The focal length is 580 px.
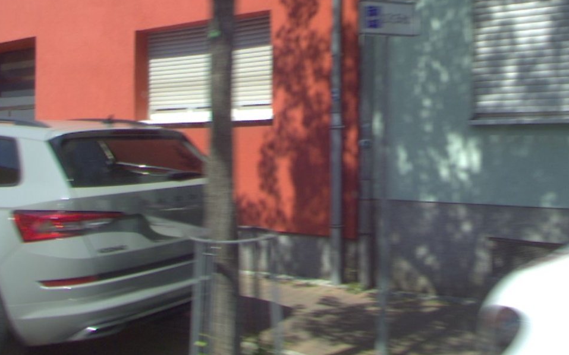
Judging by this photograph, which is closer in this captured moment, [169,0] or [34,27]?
[169,0]

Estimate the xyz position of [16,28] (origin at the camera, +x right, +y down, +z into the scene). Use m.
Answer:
(-4.28, -2.31, 9.67)

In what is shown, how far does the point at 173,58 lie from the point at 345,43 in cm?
282

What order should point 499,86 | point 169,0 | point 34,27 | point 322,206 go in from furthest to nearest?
point 34,27, point 169,0, point 322,206, point 499,86

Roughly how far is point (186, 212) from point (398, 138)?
8.12 ft

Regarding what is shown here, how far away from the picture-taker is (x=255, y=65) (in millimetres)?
7022

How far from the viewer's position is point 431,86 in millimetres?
5547

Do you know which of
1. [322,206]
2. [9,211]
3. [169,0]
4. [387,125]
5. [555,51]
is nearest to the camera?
[9,211]

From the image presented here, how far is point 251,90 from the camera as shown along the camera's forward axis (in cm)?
678

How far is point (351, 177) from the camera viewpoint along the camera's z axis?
6045 mm

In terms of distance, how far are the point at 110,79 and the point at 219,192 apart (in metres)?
5.67

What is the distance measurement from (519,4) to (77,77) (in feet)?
20.6

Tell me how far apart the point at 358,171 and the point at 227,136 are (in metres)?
3.06

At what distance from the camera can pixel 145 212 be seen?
3797 millimetres

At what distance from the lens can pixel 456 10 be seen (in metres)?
5.33

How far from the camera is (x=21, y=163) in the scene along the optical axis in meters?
3.69

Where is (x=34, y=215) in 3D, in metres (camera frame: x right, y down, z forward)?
(-1.43, 0.21, 3.52)

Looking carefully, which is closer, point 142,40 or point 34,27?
point 142,40

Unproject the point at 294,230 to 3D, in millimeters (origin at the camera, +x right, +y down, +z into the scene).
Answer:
(117, 549, 6479)

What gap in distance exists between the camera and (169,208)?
12.8ft

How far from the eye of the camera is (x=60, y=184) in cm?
348

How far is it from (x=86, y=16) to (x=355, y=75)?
4.59m

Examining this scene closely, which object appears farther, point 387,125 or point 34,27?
point 34,27
